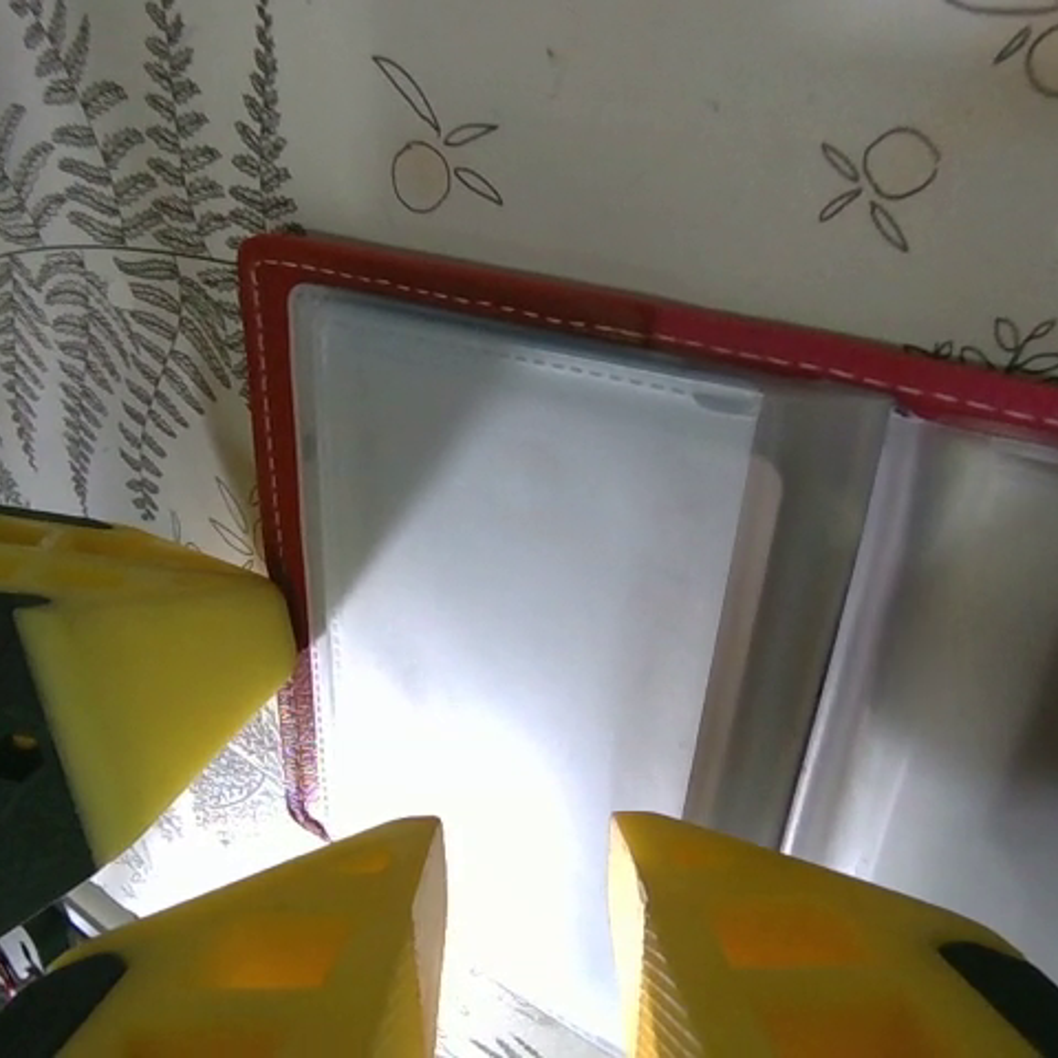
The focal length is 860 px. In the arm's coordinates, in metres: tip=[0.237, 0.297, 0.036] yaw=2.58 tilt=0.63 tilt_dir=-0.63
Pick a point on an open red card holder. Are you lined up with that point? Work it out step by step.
Open red card holder: at (732, 340)
Where the gripper would land if lowered straight down: (597, 784)
Error right in the image: about 0.010 m
Error up in the image: about 0.054 m
Image right, in the arm's axes = (cos(yaw), sin(yaw)) = (cos(2.58), sin(2.58)) = (-0.846, 0.533)
Image up, in the arm's axes = (-sin(yaw), cos(yaw)) = (-0.533, -0.846)
Move = error right * image right + error up * image up = 0.010 * (-0.846, 0.533) + 0.054 * (-0.533, -0.846) = (-0.037, -0.040) m
Target = tip + move = (0.237, 0.297) + (-0.037, -0.040) = (0.200, 0.257) m
Distance to move = sqrt((-0.037)^2 + (-0.040)^2) = 0.054 m
Lined up (within 0.02 m)? 0.054 >= 0.02, so no
